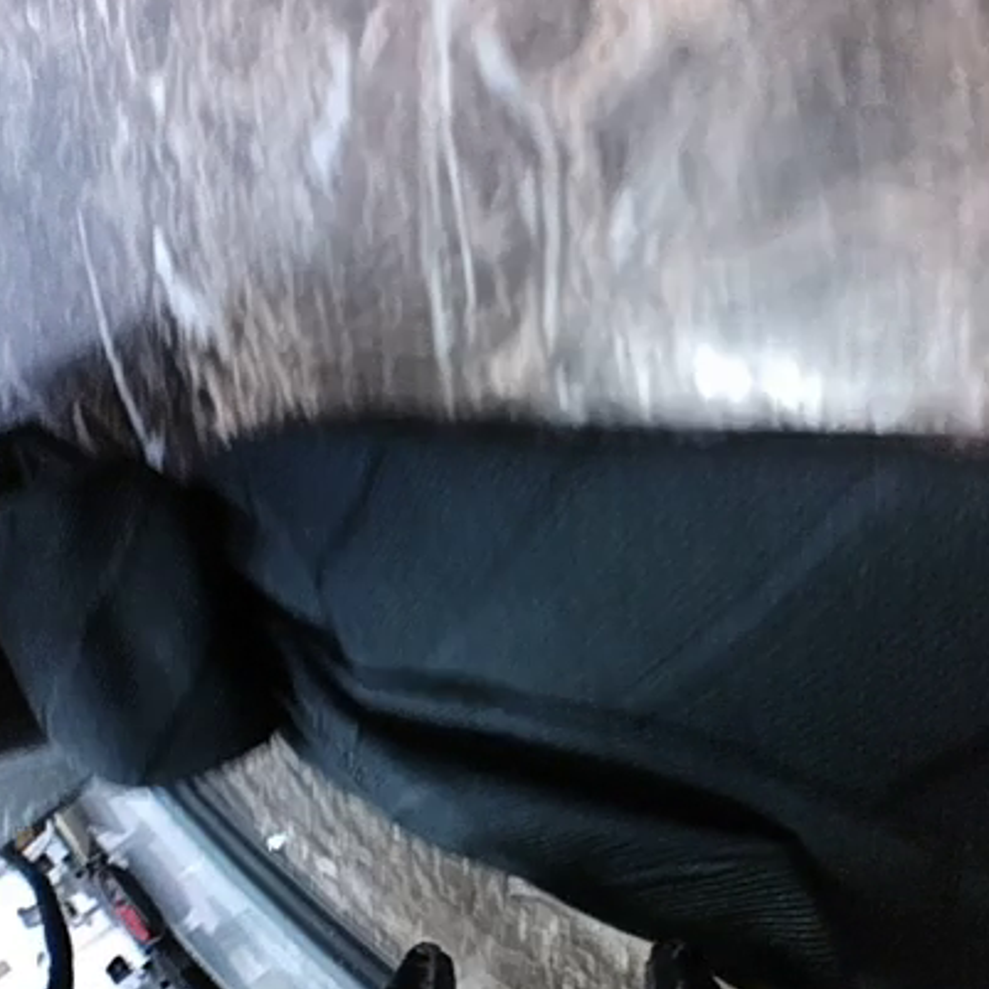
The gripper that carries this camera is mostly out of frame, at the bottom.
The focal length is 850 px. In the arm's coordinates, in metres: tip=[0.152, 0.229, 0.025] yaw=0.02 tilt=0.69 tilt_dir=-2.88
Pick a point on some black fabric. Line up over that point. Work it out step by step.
Black fabric: at (968, 746)
Where the gripper would land: (596, 929)
Offset right in the image ~ 0.031 m
Offset up in the image ~ 0.050 m
Image right, in the arm's axes = (cos(yaw), sin(yaw)) = (cos(0.02), sin(0.02)) = (1.000, 0.020)
Image up, in the arm's axes = (-sin(yaw), cos(yaw)) = (-0.020, 1.000)
Move = offset right * image right + offset up * image up = 0.031 * (1.000, 0.020) + 0.050 * (-0.020, 1.000) = (0.030, 0.051) m
Target = tip + move = (0.152, 0.229) + (0.030, 0.051) = (0.182, 0.280) m
Distance to move = sqrt(0.030**2 + 0.051**2) = 0.059 m
Lined up already (within 0.02 m)? 0.059 >= 0.02, so no
